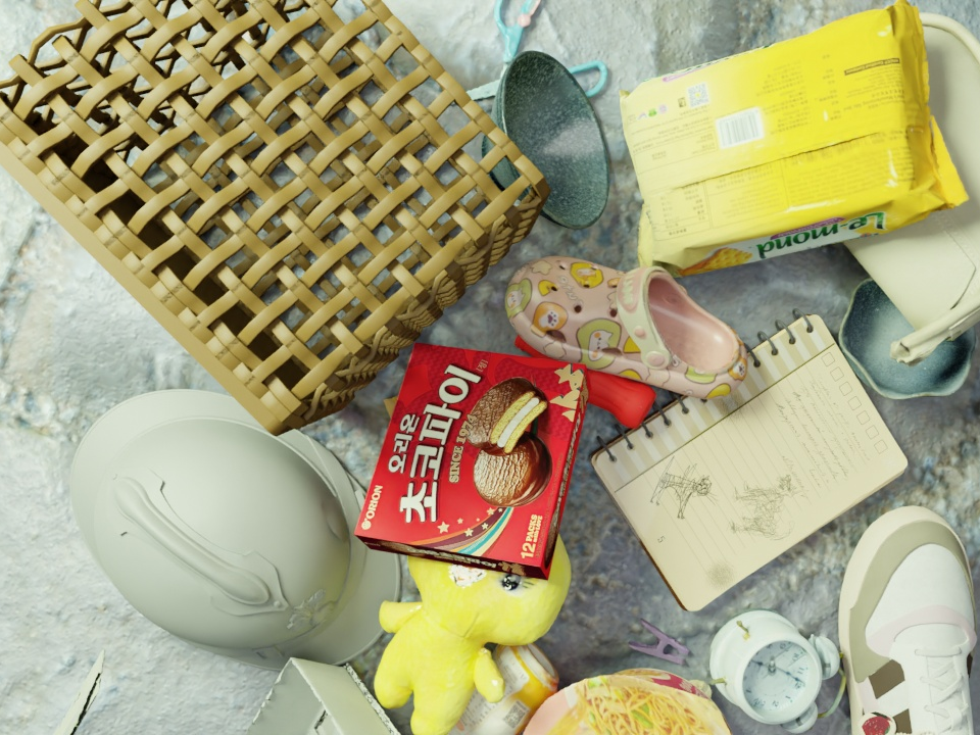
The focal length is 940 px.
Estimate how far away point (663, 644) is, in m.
0.765
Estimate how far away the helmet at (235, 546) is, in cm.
67.6
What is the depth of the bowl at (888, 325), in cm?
76.2
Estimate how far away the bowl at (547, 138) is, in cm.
71.8
